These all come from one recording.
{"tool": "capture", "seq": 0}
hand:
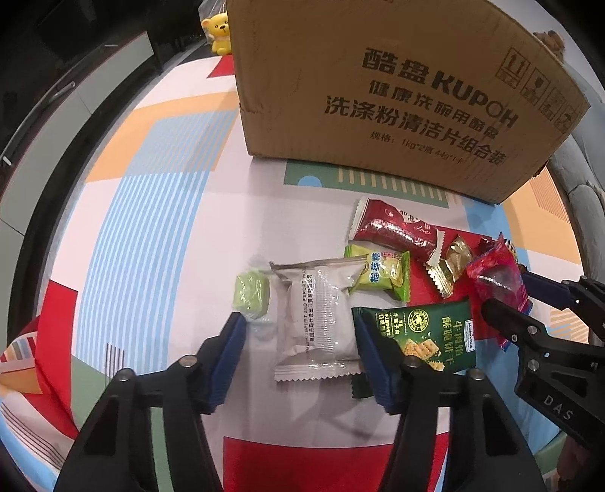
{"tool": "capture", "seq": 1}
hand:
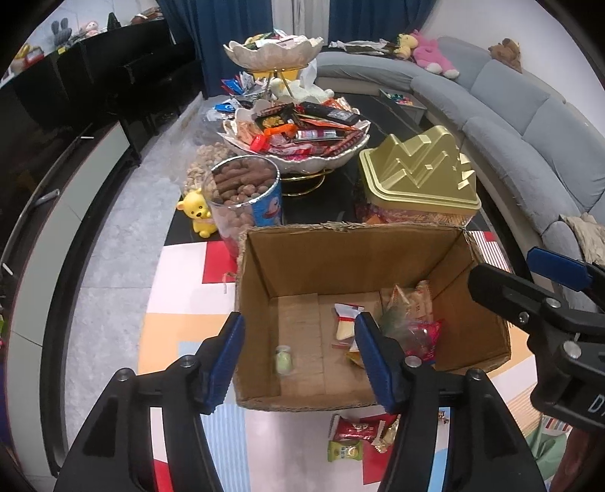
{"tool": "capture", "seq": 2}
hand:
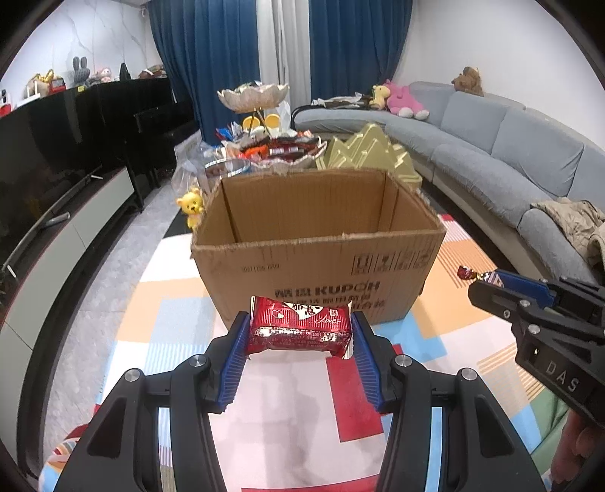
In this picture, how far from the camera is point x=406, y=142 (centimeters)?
135.7 cm
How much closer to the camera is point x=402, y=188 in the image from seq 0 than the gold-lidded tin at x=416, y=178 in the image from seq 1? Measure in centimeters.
12.4 cm
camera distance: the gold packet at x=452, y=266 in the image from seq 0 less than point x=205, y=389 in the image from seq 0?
no
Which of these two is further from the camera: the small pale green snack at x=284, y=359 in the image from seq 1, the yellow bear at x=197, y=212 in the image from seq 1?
the yellow bear
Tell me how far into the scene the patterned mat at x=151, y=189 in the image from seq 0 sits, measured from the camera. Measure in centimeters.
15.9 cm
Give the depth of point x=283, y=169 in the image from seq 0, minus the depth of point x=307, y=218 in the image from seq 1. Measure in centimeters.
-24.3 cm
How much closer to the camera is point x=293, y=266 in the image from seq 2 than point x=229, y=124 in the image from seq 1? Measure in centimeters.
18.1 cm
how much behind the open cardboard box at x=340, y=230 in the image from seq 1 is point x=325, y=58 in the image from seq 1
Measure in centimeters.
103.4 cm
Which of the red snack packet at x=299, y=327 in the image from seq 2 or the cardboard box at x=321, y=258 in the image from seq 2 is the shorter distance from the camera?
the red snack packet
